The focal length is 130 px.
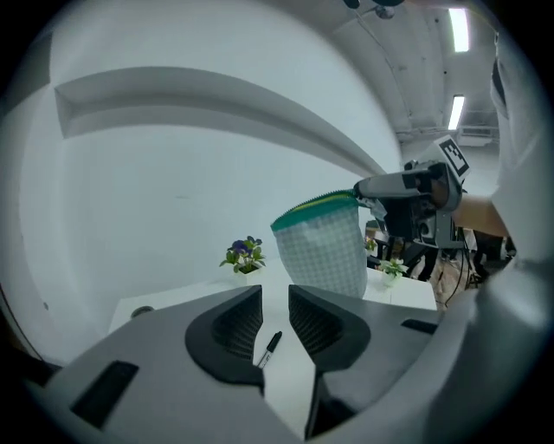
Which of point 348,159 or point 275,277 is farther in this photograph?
point 348,159

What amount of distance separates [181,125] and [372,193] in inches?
25.37

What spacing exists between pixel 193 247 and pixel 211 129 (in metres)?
0.49

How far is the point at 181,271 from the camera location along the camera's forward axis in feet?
1.44

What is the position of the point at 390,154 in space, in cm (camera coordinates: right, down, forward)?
(183.7, -107.2, 155.1)

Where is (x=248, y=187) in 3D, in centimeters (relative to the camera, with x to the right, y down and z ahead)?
(-12.0, -15.4, 57.2)

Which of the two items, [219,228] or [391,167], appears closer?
[219,228]

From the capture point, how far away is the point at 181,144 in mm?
394

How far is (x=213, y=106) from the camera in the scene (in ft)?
1.40

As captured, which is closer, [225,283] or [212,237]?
[225,283]

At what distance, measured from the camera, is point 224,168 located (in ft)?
1.65

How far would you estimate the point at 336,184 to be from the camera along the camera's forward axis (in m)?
0.95

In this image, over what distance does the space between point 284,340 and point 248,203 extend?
1.670 ft

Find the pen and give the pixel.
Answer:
(269,347)

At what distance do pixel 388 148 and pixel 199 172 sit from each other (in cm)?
241.1

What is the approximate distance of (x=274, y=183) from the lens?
64.5 cm

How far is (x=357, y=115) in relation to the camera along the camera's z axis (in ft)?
2.77

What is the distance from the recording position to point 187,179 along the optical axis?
1.407 feet
